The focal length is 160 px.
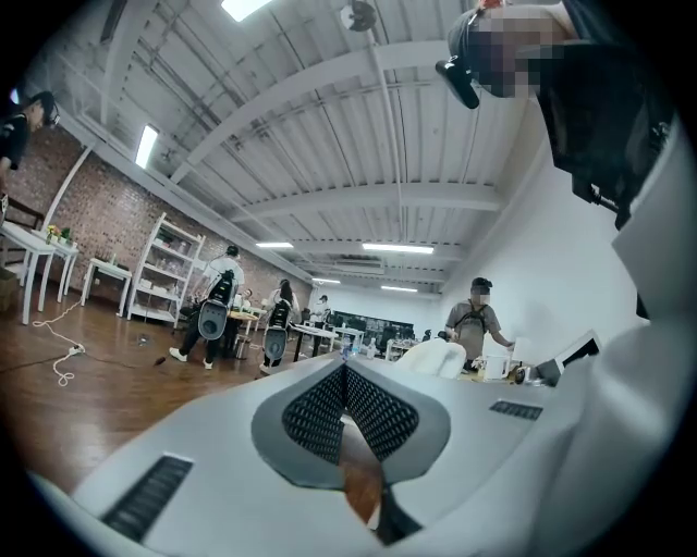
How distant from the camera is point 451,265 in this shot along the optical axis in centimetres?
416.8

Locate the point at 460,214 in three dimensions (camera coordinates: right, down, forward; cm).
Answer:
(184.8, -101.9, 227.8)

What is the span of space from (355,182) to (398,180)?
798 mm

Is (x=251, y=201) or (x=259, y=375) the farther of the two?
(x=251, y=201)

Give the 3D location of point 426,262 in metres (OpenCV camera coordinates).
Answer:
(2.262, -0.408, 4.397)

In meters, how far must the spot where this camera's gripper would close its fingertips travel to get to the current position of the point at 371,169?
2.370

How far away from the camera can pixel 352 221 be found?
10.667 feet

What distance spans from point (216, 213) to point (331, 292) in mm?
4264

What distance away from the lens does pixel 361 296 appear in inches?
219.36

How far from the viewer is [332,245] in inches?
165.94

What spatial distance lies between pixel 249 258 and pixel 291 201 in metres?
2.867

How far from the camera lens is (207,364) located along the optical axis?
1650 mm

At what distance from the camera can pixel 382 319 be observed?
5198mm

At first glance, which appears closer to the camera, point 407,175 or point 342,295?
point 407,175

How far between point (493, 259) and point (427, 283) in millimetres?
3031

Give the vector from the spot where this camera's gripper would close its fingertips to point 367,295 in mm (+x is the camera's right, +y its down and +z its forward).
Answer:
(693, 574, 5415)

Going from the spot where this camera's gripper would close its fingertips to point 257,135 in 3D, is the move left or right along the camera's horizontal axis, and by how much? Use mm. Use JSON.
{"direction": "left", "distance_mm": 1158}

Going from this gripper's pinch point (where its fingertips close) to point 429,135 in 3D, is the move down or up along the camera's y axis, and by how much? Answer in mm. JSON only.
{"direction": "up", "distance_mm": 1566}

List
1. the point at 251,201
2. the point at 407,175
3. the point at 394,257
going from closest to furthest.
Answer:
the point at 407,175 → the point at 251,201 → the point at 394,257

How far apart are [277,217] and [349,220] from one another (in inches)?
68.17

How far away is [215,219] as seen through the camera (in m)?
3.296

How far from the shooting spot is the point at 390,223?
3.032 meters

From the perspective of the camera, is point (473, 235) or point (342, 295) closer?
point (473, 235)

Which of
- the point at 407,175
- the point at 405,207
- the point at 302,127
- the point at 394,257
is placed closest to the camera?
the point at 302,127

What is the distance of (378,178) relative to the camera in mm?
2075

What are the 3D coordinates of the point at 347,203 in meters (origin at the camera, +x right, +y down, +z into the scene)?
(0.015, -1.088, 2.315)

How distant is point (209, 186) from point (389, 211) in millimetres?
3721
